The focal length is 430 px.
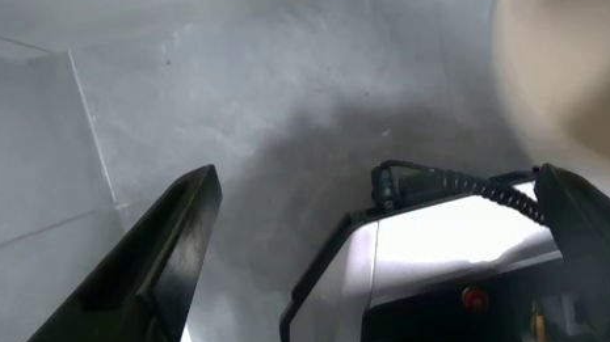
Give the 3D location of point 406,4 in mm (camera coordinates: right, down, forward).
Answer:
(154, -252, 648)

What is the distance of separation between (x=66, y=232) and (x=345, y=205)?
0.399 m

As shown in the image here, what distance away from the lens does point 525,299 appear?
1.514 feet

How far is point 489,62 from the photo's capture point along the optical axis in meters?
0.654

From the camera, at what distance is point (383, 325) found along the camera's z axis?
0.475 metres

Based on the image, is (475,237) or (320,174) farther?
(320,174)

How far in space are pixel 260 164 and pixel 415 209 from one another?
313mm

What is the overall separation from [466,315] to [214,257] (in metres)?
0.422

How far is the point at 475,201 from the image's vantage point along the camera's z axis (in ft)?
1.435

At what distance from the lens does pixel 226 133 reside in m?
0.685

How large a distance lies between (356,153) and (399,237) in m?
0.255

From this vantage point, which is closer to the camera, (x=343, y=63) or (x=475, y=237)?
(x=475, y=237)

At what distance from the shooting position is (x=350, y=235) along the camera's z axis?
1.498ft

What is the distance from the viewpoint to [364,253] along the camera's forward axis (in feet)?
1.499

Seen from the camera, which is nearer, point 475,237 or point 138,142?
point 475,237

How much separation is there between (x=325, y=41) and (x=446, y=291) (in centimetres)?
40.9

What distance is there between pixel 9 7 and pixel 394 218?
0.397 metres

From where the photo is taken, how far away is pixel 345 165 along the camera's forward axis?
68.9 cm

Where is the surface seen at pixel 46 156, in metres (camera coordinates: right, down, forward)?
(-0.331, -0.017, 0.584)

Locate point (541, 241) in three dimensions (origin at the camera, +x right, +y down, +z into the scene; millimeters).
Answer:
(264, 79, 446)

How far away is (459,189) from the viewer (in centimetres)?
44.2
